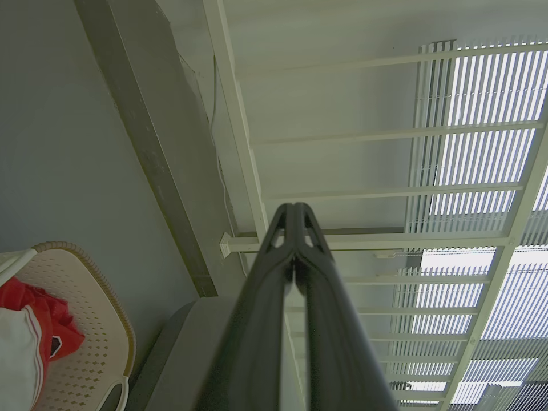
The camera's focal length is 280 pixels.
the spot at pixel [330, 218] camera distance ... 109.6 centimeters
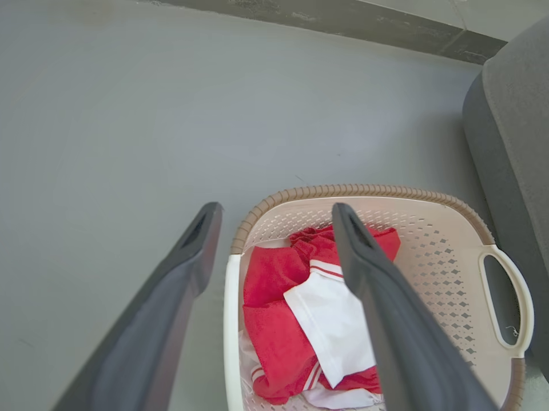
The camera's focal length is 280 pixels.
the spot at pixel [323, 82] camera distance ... 48.0 centimeters
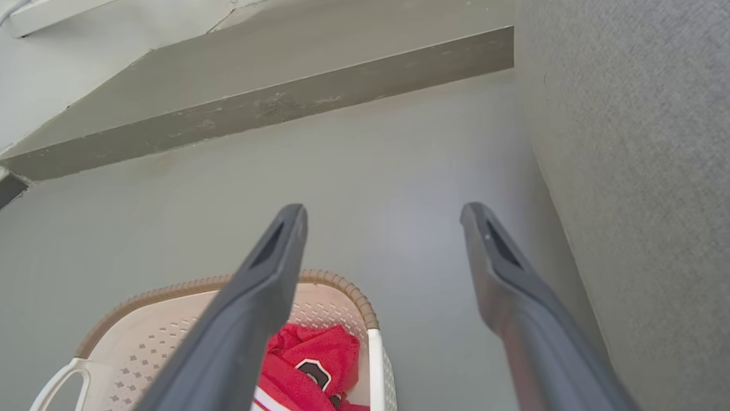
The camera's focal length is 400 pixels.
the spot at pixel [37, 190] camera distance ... 78.4 centimeters
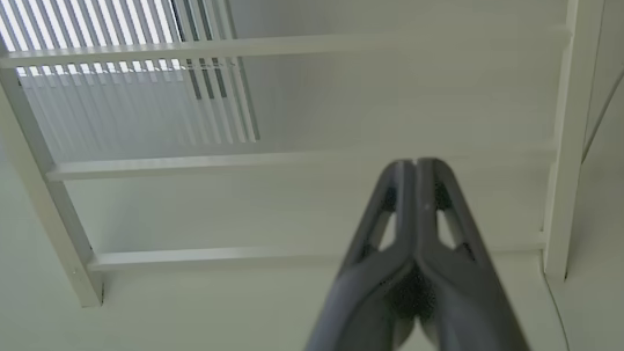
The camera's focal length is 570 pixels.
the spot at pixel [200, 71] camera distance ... 108.1 centimeters
